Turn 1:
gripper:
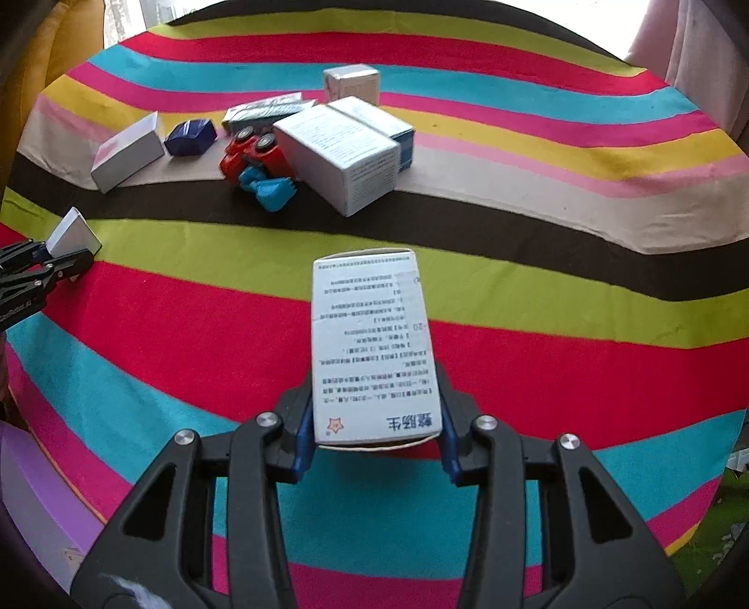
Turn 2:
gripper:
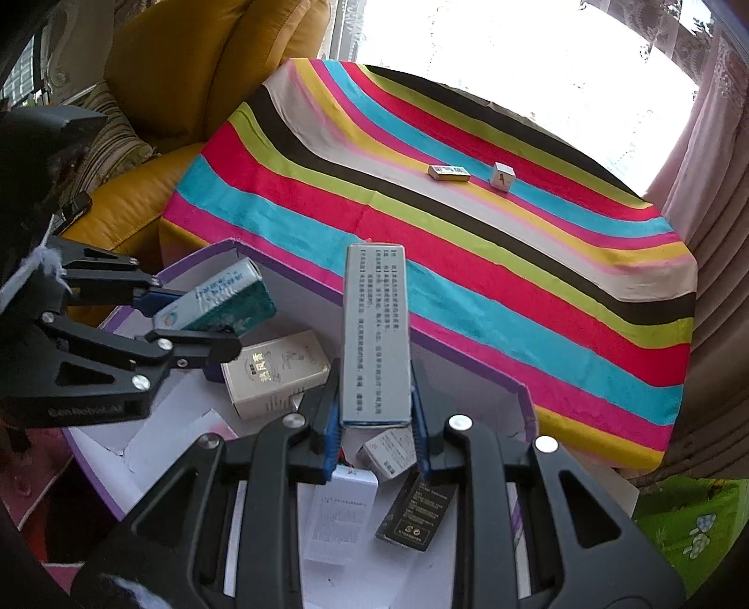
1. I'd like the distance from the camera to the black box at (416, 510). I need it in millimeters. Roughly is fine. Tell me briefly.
I'd say 184mm.
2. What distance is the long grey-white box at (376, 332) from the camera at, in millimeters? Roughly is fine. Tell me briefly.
I'd estimate 102mm.
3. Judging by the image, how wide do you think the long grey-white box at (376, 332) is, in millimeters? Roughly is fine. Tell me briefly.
Roughly 23mm.
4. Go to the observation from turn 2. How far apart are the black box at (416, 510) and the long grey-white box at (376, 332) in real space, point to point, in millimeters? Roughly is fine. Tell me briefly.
roughly 185mm
